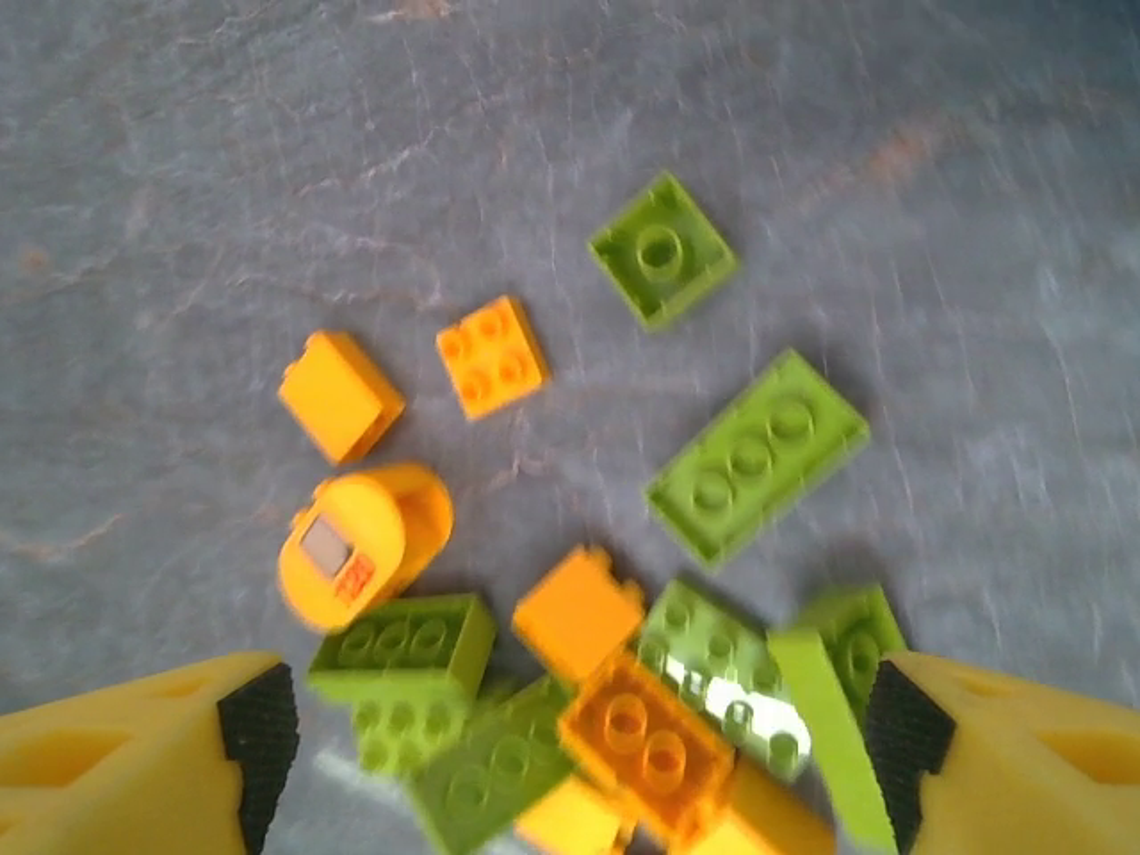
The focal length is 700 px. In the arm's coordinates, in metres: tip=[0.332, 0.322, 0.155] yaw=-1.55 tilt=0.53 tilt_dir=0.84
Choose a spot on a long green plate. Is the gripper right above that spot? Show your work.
Long green plate: pixel (757, 455)
Spot straight below the gripper: (744, 498)
Error right in the picture ≈ 0.004 m
Error up in the picture ≈ 0.014 m
Picture right, in the arm's axes = (cos(yaw), sin(yaw)) = (cos(-1.55), sin(-1.55)) = (0.021, -1.000)
Picture up, in the arm's axes = (-sin(yaw), cos(yaw)) = (1.000, 0.021)
Move = error right × picture right + error up × picture up = 0.004 × (0.021, -1.000) + 0.014 × (1.000, 0.021) = (0.014, -0.004) m
New position = tip + move = (0.332, 0.322) + (0.014, -0.004) = (0.346, 0.318) m
Length of the move = √(0.014² + (-0.004)²) = 0.015 m
Lined up (within 0.02 m)? 0.015 < 0.02, so yes
